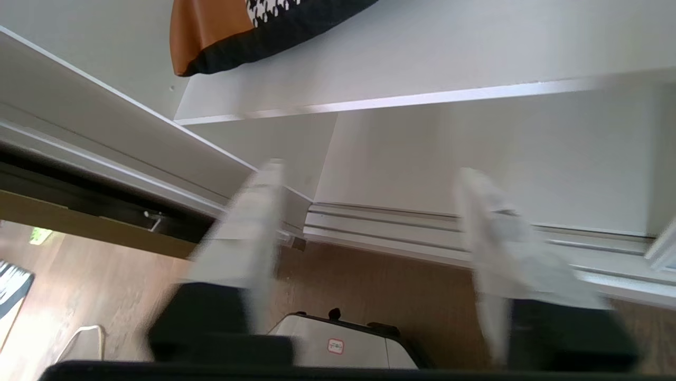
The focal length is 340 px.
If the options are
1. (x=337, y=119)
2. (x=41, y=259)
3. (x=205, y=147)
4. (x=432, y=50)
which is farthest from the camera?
(x=41, y=259)

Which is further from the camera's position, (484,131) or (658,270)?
(484,131)

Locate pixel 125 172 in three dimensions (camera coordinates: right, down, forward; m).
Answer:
(-0.397, -0.038, 0.624)

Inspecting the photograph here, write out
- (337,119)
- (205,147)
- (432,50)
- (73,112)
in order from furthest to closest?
(337,119), (205,147), (73,112), (432,50)

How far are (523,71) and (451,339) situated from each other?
0.641m

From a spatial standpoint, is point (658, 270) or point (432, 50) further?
point (658, 270)

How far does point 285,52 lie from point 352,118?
1.774ft

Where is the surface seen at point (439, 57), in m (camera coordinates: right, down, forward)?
(0.103, -0.141, 0.358)

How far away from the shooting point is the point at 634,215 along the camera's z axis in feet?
1.986

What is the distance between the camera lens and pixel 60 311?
1983 millimetres

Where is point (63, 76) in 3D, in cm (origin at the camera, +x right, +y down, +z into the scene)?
(-43.1, -18.0, 52.5)

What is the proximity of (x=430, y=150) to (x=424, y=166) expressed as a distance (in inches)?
1.84

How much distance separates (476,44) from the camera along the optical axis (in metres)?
0.338

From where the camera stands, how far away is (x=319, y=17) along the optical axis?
0.397 meters

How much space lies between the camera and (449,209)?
31.07 inches

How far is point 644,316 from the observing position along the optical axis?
0.617 meters

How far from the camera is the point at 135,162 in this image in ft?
2.029

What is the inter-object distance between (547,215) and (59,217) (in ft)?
3.103

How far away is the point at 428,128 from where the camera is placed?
2.912 feet

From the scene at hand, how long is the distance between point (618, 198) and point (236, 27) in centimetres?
71.6

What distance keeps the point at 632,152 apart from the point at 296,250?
0.870 m

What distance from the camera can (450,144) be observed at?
0.840 metres

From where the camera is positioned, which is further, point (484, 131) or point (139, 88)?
point (484, 131)
